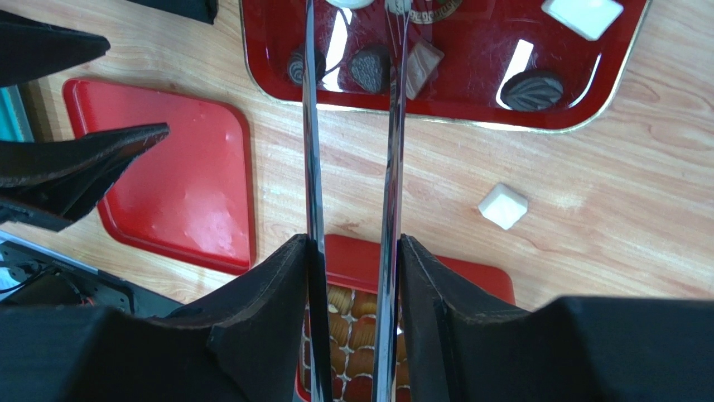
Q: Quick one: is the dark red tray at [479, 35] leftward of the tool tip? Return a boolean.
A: false
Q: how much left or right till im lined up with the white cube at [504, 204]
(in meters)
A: 0.11 m right
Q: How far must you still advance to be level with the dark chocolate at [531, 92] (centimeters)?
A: 11 cm
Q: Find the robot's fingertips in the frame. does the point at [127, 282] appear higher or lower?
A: lower
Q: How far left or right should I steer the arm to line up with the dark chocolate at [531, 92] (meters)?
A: 0.11 m right
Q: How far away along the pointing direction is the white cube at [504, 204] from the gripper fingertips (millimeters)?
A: 85 mm
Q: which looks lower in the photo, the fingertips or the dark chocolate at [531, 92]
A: the fingertips
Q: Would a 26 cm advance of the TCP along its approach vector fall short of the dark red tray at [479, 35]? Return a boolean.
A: false
